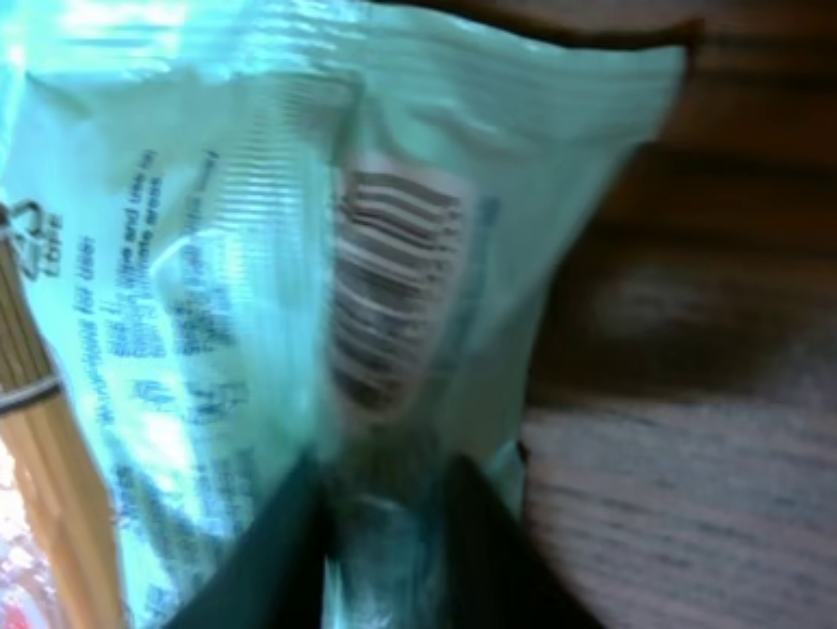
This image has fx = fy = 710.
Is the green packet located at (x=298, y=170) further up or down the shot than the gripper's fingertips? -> The green packet located at (x=298, y=170) is further up in the shot.
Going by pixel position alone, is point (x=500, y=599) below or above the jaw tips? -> Point (x=500, y=599) appears below the jaw tips in the photo.
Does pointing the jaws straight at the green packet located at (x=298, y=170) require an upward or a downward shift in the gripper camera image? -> Shift up.
